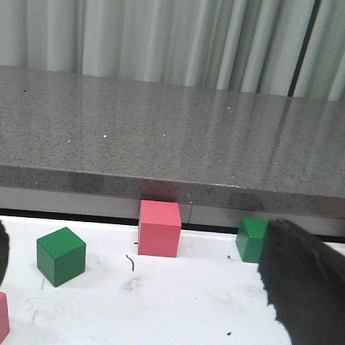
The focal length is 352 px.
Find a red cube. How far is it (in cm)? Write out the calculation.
Location: (160, 227)
Edges: (157, 256), (161, 201)
Apparent size = √((161 - 157)² + (256 - 201)²) = 55 px
Physical size ≈ 8.2 cm
Depth = focal length × physical size / apparent size = 352 × 8.2 / 55 = 52.5 cm
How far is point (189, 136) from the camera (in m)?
0.734
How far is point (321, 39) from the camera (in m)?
1.083
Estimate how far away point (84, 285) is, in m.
0.472
